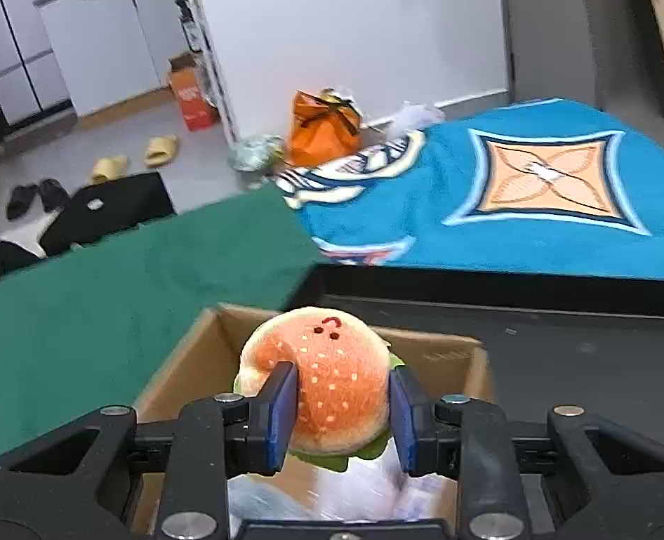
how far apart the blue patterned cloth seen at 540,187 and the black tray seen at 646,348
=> 22.6 cm
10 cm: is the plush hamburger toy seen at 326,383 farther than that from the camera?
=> yep
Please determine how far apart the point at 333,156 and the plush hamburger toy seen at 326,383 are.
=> 126.8 cm
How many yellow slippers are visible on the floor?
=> Two.
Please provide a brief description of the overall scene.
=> A gripper with dark jaws holds a plush toy with a stitched face above a cardboard box. Green and blue fabrics and a black surface lie around the box. In the background, footwear, an orange bag and other items rest on a grey floor near a white wall.
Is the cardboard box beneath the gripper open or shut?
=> It is open.
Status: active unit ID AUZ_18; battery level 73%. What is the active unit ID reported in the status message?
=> AUZ_18
